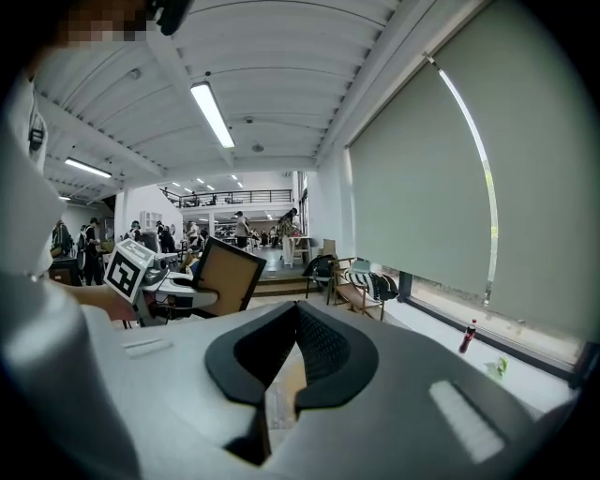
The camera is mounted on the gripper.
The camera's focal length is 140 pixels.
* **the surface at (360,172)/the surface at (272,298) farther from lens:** The surface at (272,298).
